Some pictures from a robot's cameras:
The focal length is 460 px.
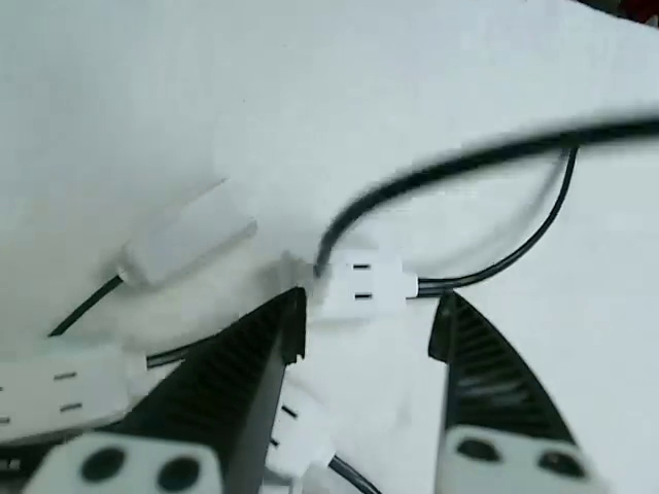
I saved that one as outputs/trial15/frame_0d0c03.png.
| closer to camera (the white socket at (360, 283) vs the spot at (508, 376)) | the spot at (508, 376) |
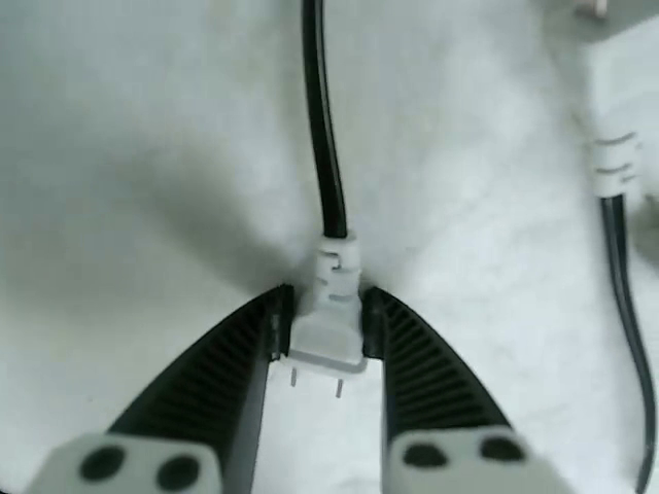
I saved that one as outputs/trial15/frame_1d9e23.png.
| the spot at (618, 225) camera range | 11.2 centimetres |
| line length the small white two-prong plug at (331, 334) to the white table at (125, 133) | 6.9 centimetres |
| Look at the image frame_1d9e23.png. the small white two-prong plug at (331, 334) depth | 12.3 centimetres |
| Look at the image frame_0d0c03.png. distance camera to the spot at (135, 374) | 18.1 centimetres |
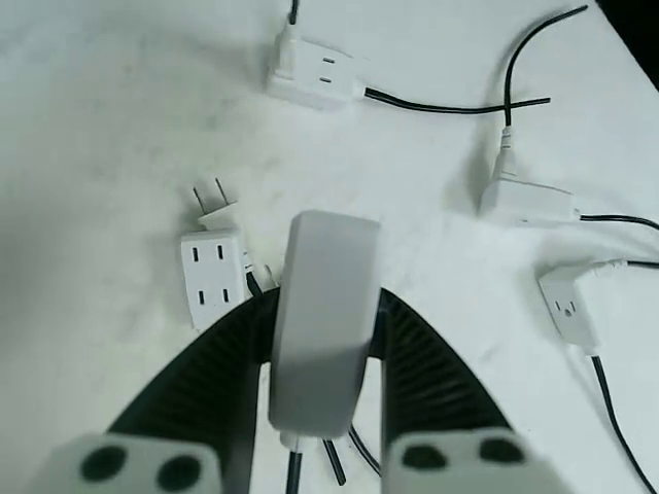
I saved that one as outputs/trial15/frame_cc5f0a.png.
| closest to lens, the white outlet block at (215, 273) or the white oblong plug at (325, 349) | the white oblong plug |
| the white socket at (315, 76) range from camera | 25.4 centimetres |
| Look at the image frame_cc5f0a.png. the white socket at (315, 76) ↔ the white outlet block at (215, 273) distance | 12.0 centimetres |
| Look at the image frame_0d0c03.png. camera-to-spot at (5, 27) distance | 20.6 centimetres |
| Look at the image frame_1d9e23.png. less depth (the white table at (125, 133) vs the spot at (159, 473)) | the spot at (159, 473) |
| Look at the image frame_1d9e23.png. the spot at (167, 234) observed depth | 11.6 centimetres |
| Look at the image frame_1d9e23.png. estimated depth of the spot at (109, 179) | 10.7 centimetres |
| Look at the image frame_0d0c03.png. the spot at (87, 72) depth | 20.7 centimetres |
